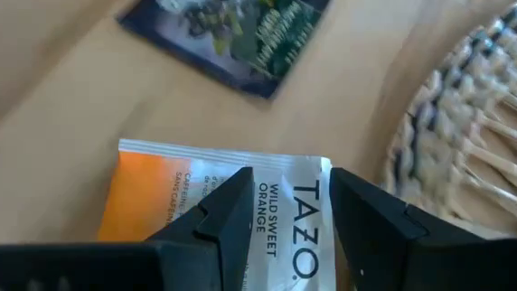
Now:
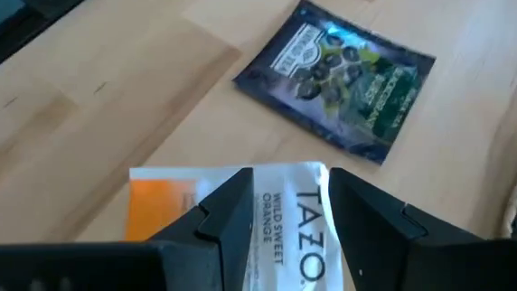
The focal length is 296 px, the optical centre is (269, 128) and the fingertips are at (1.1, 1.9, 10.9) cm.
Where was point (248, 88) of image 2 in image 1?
[133, 26]
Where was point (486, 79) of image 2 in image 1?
[386, 13]
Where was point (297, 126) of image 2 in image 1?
[186, 66]
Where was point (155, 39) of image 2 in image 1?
out of view
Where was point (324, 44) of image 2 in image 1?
out of view
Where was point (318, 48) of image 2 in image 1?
out of view
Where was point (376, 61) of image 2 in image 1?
out of view
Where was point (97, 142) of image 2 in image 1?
out of view
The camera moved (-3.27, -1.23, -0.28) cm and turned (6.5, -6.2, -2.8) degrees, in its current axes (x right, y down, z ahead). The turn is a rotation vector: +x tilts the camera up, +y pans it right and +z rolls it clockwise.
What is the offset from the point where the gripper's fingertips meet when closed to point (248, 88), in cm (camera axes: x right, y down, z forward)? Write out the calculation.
Match in image 1: (133, 26)
Lens distortion: small
Corrected for the turn = (133, 26) rotated by (-6.5, 6.2, 2.8) degrees = (178, 60)
Parallax in x = 178 − 248 = -70 px
Pixels from centre = 178 − 269 = -91 px
Depth = (focal length × move right − pixels from centre × move ahead) ÷ parallax = (296 × (-3.27) − (-91) × (-0.28)) ÷ (-70) = (-967.92 − 25.48) ÷ (-70) = -993.4 ÷ (-70) = 14.2 cm
Right of the camera = (x − centre x) × depth ÷ focal length = (248 − 269) × 14.2 ÷ 296 = -1.0 cm
Down from the camera = (y − centre y) × depth ÷ focal length = (88 − 128) × 14.2 ÷ 296 = -1.9 cm
From the fingertips = (right, down, depth) − fingertips = (-1.0, -1.9, 14.2) − (1.1, 1.9, 10.9) = (-2.1, -3.8, 3.3) cm
Between the fingers? no
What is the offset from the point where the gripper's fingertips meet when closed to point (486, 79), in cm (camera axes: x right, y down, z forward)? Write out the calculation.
Match in image 1: (386, 13)
Lens distortion: small
Corrected for the turn = (386, 13) rotated by (-6.5, 6.2, 2.8) degrees = (425, 52)
Parallax in x = 425 − 486 = -61 px
Pixels from centre = 425 − 269 = 156 px
Depth = (focal length × move right − pixels from centre × move ahead) ÷ parallax = (296 × (-3.27) − 156 × (-0.28)) ÷ (-61) = (-967.92 − (-43.68)) ÷ (-61) = -924.24 ÷ (-61) = 15.2 cm
Right of the camera ≈ 11.4 cm
Down from the camera ≈ -2.6 cm
From the fingertips = (right, down, depth) − fingertips = (11.4, -2.6, 15.2) − (1.1, 1.9, 10.9) = (10.3, -4.5, 4.3) cm
Between the fingers? no
